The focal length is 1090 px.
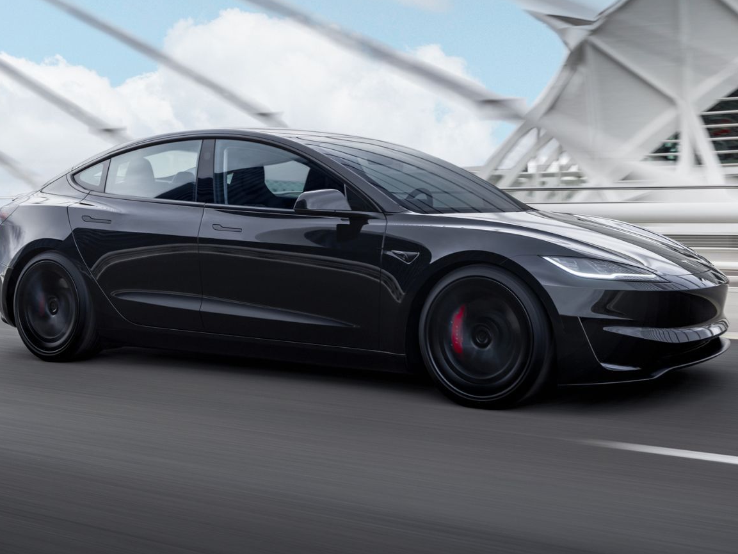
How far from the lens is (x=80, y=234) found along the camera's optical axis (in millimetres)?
6253

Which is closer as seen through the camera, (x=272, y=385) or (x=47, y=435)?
(x=47, y=435)

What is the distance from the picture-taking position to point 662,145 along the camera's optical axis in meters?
32.3

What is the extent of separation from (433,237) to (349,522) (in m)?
1.93

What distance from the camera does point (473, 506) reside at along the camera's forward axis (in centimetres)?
364

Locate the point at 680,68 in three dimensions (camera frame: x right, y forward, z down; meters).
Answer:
(9.04, 31.65, -6.06)

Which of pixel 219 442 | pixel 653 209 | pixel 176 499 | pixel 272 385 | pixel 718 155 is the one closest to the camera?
pixel 176 499

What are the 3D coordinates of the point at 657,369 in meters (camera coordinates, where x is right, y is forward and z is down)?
(1.28, 4.87, 0.41)

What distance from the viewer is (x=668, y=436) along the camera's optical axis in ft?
14.8

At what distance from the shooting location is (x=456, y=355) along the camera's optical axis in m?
5.03

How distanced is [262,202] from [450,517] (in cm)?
261

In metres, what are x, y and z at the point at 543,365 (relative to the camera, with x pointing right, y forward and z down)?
(0.77, 4.79, 0.39)

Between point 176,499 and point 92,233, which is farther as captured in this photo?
point 92,233

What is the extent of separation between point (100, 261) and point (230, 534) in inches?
124

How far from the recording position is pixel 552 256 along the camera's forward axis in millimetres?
4841

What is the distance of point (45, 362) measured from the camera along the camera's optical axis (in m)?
6.52

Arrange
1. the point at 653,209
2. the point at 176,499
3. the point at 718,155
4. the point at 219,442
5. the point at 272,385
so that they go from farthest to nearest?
the point at 718,155 → the point at 653,209 → the point at 272,385 → the point at 219,442 → the point at 176,499

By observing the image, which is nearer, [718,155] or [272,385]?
[272,385]

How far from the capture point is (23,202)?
663 cm

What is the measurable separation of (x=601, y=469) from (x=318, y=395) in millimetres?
1757

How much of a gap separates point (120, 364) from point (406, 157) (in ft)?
6.82

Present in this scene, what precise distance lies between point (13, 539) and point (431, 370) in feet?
7.49

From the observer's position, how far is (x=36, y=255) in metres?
6.49
